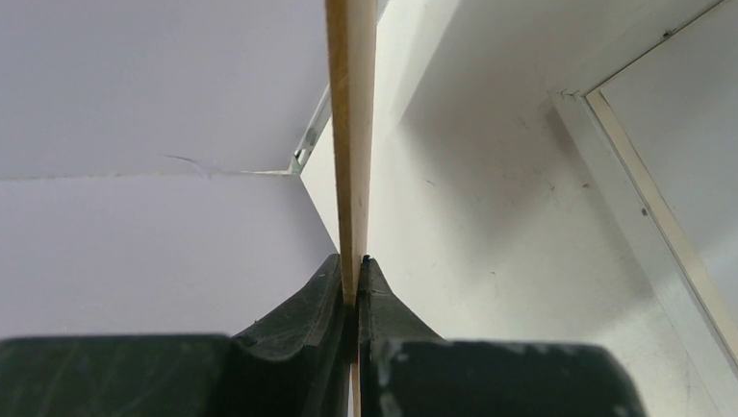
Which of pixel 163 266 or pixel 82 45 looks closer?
pixel 82 45

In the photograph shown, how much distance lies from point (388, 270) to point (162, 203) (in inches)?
12.07

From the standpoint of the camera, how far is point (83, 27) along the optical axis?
388 millimetres

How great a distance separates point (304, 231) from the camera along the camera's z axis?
0.626 m

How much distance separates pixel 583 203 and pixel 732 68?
118 mm

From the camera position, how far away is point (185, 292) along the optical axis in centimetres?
48.0

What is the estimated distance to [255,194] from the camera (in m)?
0.627

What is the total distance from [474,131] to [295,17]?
25.6cm

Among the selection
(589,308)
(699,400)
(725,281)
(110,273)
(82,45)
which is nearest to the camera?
(725,281)

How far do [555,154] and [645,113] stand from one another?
7.2 cm

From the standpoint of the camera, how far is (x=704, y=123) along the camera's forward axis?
24.3cm

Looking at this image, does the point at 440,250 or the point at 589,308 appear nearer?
the point at 589,308

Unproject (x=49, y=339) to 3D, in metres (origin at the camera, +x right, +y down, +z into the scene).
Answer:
(-0.026, 0.011, 0.033)

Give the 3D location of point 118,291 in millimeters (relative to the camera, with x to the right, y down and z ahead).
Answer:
(-271, 90, 446)

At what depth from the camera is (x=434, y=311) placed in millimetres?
444

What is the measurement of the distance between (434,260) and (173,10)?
366 millimetres

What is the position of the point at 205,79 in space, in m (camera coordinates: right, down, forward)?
(-0.193, -0.152, 0.491)

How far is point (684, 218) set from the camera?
0.254 meters

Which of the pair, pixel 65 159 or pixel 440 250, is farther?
pixel 65 159

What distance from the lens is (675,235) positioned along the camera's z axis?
26.0 cm

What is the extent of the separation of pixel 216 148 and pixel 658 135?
0.509 metres

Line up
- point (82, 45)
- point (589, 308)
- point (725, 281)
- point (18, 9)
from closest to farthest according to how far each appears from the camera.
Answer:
point (725, 281) → point (589, 308) → point (18, 9) → point (82, 45)

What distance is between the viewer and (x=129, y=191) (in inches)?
20.80
